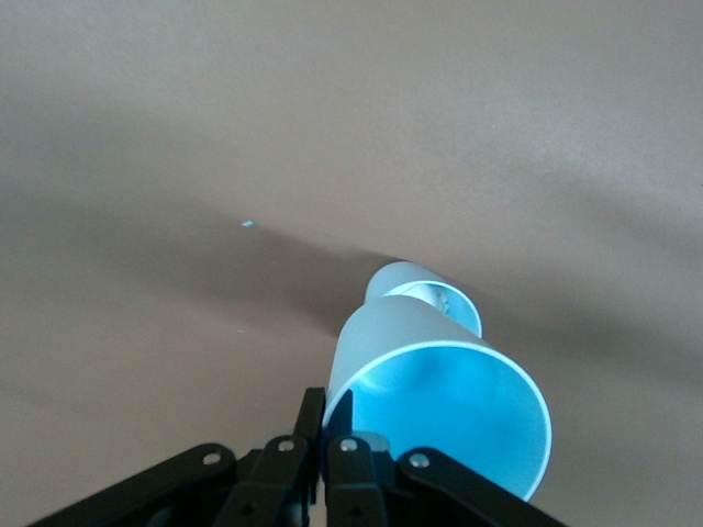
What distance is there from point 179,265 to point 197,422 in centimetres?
14.2

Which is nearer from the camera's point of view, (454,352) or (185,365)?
(454,352)

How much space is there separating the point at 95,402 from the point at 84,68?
0.262m

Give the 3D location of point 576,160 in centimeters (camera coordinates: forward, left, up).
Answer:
(31.8, -16.6, 8.1)

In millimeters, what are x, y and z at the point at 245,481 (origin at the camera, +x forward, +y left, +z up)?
(95, 25, -48)

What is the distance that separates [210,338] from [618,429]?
376mm

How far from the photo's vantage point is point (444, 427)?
0.618 ft

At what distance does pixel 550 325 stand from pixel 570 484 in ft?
0.567

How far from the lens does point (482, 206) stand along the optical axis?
32.5 cm

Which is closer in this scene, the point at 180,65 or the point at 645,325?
the point at 180,65

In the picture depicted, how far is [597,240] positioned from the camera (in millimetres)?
336

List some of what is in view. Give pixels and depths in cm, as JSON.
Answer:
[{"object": "tapered pale-blue cup", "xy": [439, 406], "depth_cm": 19.9}]

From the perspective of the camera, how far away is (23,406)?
0.355 meters

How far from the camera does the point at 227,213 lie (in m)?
0.318

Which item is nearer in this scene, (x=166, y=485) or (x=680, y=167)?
(x=166, y=485)

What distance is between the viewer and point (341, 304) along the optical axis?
1.125 ft

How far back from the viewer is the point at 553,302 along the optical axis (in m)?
0.350

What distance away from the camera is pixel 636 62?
0.985 feet
